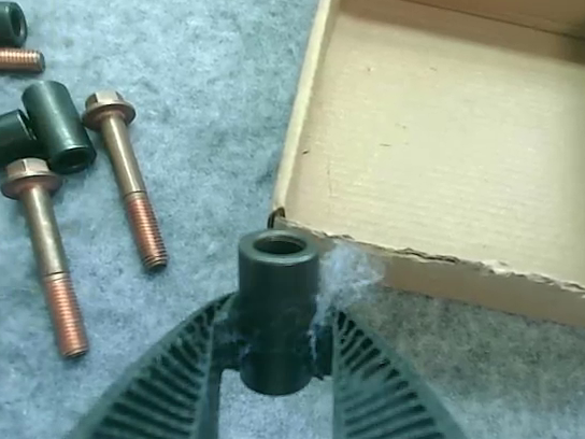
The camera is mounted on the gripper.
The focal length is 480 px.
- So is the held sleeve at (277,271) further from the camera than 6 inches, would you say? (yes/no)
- no
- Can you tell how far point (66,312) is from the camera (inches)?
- Estimated at 6.8 inches.
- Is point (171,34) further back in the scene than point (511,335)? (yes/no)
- yes
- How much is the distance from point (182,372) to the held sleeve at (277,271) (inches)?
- Looks like 1.1 inches.
